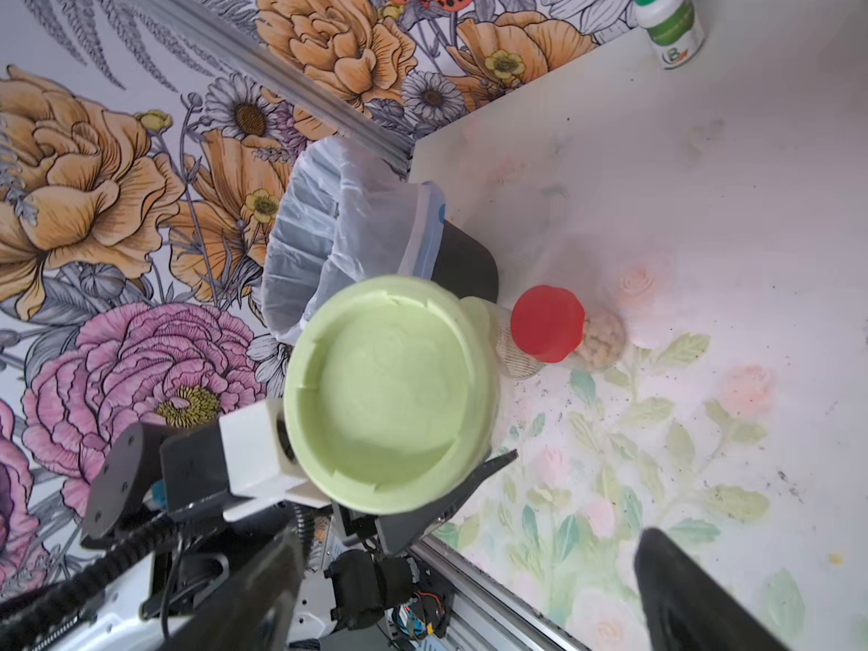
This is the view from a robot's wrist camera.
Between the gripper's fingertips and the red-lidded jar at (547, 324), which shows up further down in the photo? the gripper's fingertips
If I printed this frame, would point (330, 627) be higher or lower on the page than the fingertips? lower
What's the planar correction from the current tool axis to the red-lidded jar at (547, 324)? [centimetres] right 7.2, down 6.4
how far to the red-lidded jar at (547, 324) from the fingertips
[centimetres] 27.6
